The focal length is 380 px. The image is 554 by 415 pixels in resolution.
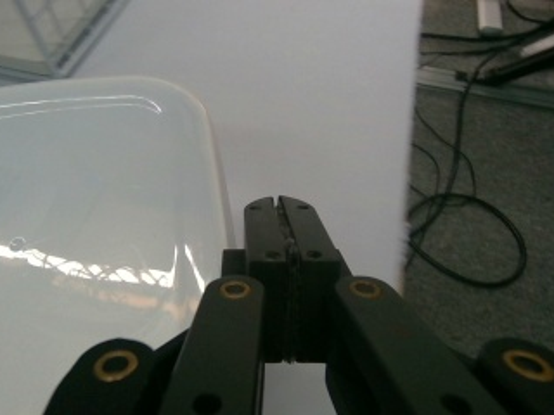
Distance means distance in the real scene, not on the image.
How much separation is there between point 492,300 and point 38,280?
0.700 meters

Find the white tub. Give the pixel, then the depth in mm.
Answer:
(40, 225), 165 mm

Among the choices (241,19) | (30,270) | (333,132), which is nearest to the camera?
(30,270)

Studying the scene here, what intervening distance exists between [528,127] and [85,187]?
0.976 metres

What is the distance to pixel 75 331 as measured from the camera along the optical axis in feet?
0.471

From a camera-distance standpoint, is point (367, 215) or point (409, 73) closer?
point (367, 215)

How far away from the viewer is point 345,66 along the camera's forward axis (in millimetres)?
231

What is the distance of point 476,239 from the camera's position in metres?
0.722

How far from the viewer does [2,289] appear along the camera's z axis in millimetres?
150

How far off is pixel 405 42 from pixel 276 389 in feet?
0.713

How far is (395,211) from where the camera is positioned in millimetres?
181

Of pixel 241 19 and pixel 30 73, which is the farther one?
pixel 241 19

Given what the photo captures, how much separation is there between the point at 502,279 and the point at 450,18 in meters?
0.771

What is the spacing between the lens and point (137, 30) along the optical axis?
24.1 cm

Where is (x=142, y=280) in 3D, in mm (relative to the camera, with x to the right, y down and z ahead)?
(-57, 31, 155)

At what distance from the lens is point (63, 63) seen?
0.675ft

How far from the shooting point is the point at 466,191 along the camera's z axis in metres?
0.778

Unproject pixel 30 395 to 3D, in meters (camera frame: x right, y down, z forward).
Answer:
(-0.092, 0.070, 0.131)
